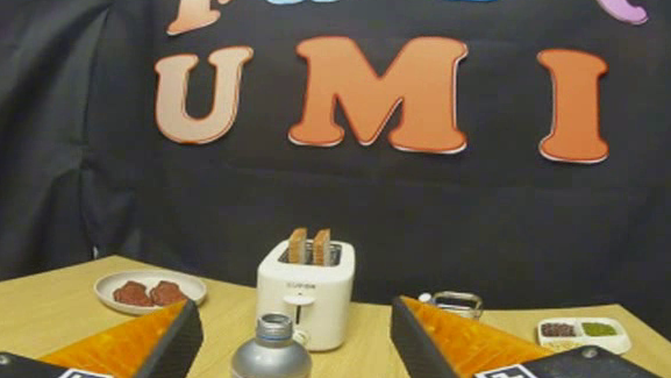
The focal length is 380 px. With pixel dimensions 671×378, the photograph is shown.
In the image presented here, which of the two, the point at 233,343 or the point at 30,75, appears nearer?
the point at 233,343

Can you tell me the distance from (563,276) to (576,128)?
14.56 inches

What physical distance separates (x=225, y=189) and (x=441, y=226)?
20.65 inches

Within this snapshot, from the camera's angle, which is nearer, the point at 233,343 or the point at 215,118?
the point at 233,343

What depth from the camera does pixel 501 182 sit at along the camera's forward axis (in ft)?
2.474

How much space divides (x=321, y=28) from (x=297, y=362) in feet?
2.624

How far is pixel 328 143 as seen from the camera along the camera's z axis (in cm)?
84.1

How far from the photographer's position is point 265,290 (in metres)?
0.527

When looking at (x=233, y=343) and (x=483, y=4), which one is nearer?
(x=233, y=343)

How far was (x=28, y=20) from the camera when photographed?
706 mm

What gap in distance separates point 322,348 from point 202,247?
551 millimetres

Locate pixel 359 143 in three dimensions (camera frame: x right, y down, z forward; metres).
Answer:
(0.055, -0.112, 0.823)

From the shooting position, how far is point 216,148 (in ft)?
2.999

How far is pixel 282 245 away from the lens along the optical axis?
2.149 feet

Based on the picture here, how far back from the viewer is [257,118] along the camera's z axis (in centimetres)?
87.9

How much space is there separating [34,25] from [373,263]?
118.2 cm

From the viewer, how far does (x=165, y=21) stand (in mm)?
938

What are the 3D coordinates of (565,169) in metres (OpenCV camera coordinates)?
(0.502, -0.043, 0.717)

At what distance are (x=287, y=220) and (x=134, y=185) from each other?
1.595ft

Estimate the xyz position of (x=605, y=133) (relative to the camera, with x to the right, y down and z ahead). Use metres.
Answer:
(0.610, -0.131, 0.684)

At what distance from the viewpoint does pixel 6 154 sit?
73.5 cm
